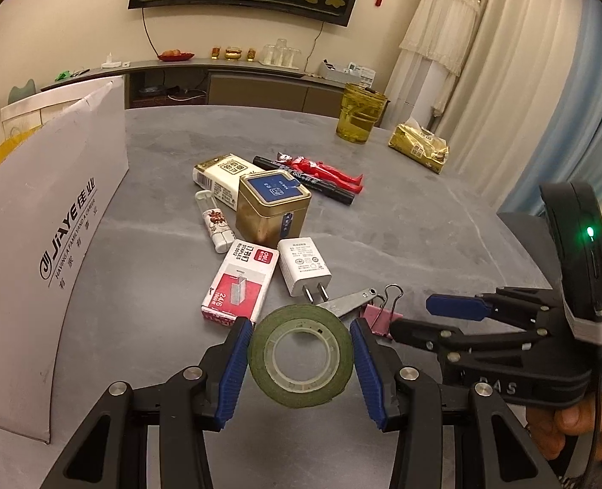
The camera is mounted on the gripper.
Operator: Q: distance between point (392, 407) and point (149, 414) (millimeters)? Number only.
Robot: 75
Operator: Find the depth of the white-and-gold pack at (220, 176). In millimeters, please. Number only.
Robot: 249
